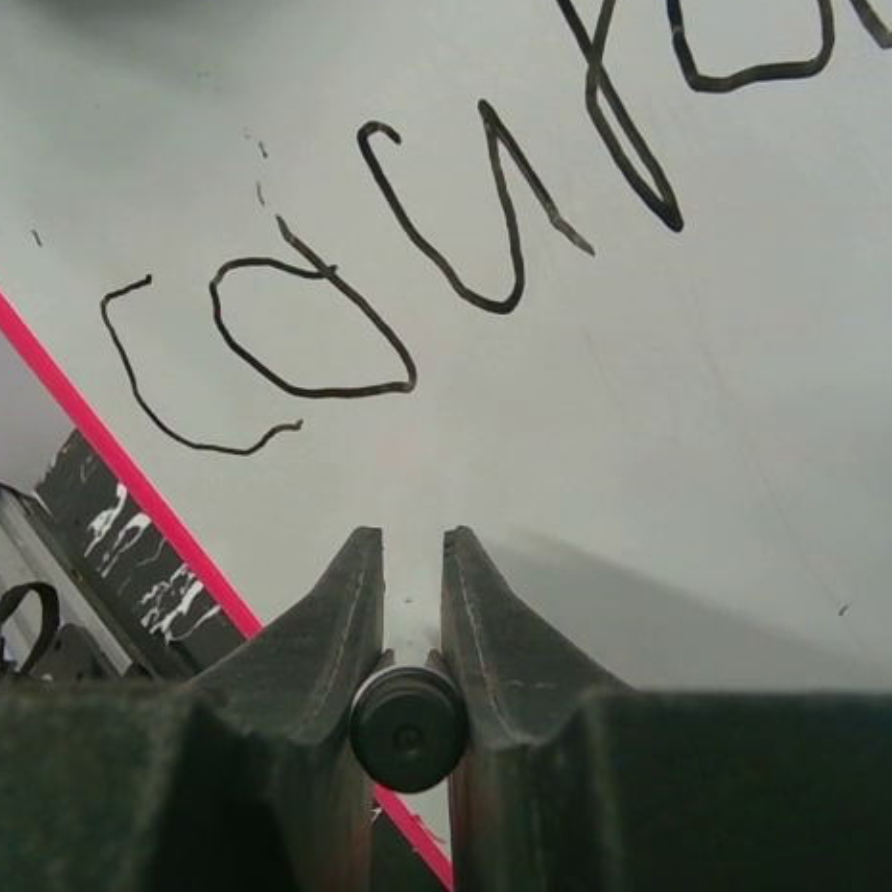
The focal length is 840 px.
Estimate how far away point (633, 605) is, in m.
0.178
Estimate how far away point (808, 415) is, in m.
0.148
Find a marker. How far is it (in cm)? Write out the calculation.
Position in the image: (411, 724)
Edge pixels: (409, 666), (409, 793)
Size in the image = 793 - 666 = 127 px
True size ≈ 1.3 cm
Distance = focal length · true size / size in the image = 840 · 1.3 / 127 = 8.6 cm
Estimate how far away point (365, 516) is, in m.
0.184
